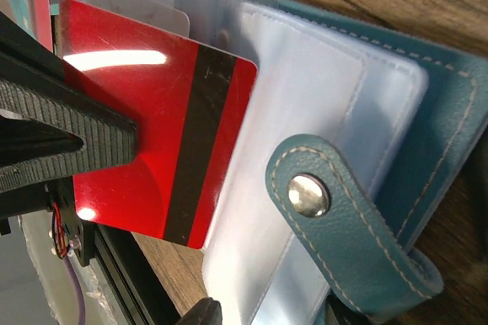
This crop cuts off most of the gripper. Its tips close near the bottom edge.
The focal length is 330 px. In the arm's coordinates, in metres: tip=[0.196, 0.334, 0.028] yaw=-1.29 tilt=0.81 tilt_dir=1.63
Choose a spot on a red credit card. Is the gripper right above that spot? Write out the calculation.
Red credit card: at (184, 88)
Spot straight below the gripper: (277, 315)
Error right in the picture ≈ -0.036 m
Error up in the picture ≈ 0.063 m
Picture right, in the arm's axes = (cos(yaw), sin(yaw)) = (cos(-1.29), sin(-1.29)) = (0.277, -0.961)
Picture up, in the arm's axes = (-sin(yaw), cos(yaw)) = (0.961, 0.277)
Move = error right × picture right + error up × picture up = -0.036 × (0.277, -0.961) + 0.063 × (0.961, 0.277) = (0.051, 0.052) m
Target = tip + move = (0.196, 0.334) + (0.051, 0.052) = (0.247, 0.386) m
Distance to move = √(0.051² + 0.052²) = 0.073 m
Lined up (within 0.02 m)? 0.073 ≥ 0.02, so no
